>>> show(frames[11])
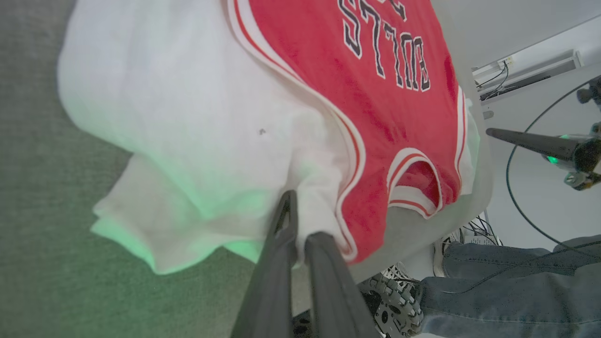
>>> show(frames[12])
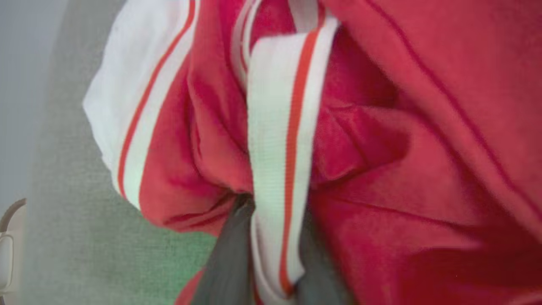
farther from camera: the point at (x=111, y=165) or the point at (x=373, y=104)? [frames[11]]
the point at (x=373, y=104)

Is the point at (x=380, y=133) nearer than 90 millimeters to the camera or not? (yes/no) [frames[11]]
no

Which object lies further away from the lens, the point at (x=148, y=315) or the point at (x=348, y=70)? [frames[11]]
the point at (x=348, y=70)

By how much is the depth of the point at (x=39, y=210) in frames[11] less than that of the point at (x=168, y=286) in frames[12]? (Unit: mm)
49 millimeters

